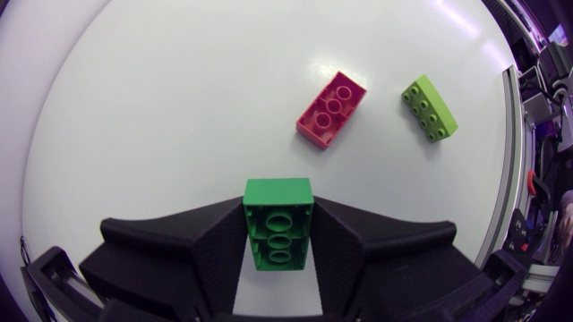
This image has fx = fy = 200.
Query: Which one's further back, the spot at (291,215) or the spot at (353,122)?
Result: the spot at (353,122)
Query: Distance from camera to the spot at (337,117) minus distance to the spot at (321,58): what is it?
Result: -0.029 meters
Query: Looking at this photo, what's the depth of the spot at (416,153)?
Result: 0.168 meters
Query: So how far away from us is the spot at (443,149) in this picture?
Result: 0.166 meters
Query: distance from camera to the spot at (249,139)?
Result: 0.181 meters
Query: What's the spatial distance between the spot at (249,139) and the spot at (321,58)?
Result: 0.111 meters
